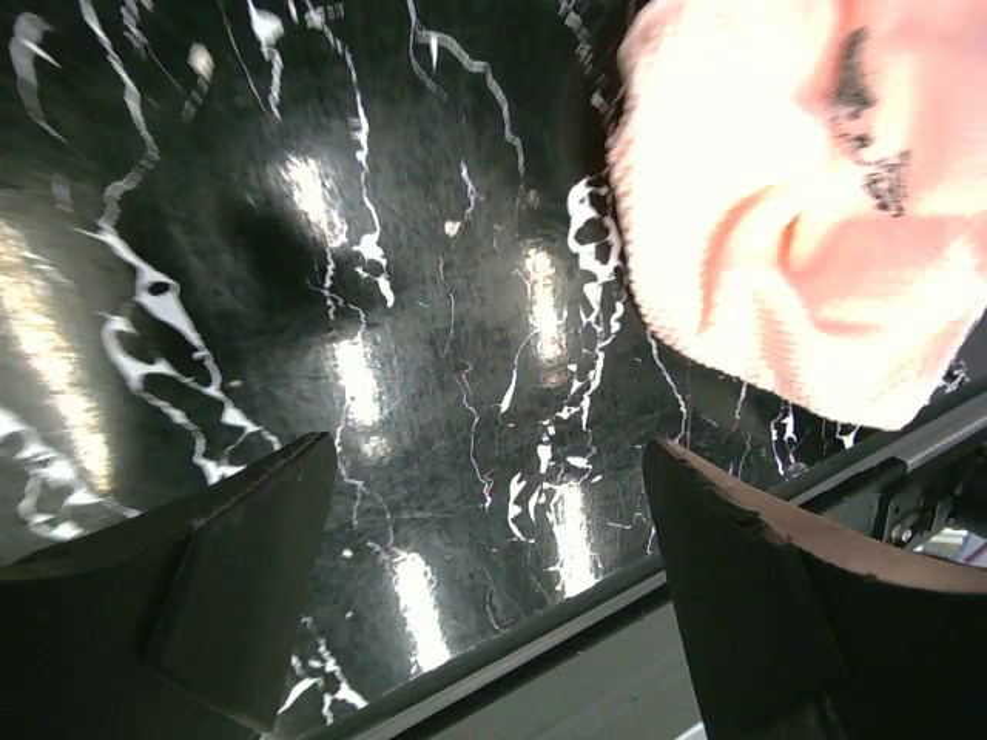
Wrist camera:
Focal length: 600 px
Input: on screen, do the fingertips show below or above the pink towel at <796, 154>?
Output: below
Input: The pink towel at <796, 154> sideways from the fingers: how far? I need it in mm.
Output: 129 millimetres right
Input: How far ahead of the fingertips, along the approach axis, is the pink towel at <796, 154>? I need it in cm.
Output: 15.6 centimetres
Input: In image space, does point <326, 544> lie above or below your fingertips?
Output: below
